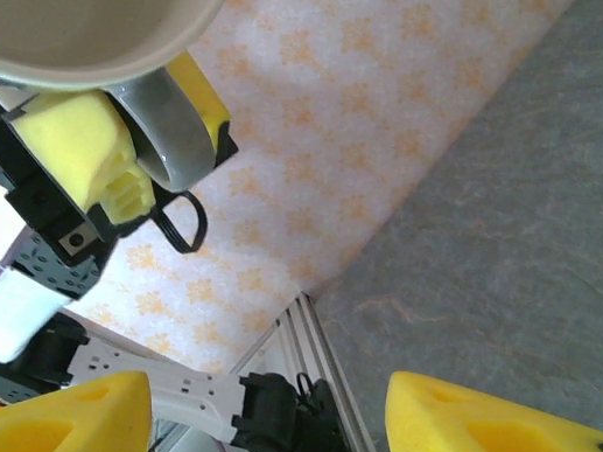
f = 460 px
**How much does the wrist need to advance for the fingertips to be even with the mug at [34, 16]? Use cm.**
11.1

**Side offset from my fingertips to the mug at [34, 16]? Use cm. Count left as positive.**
8.5

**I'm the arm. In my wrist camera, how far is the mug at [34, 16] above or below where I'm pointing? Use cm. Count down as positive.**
-6.7

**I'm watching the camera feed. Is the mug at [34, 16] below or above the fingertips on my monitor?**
above

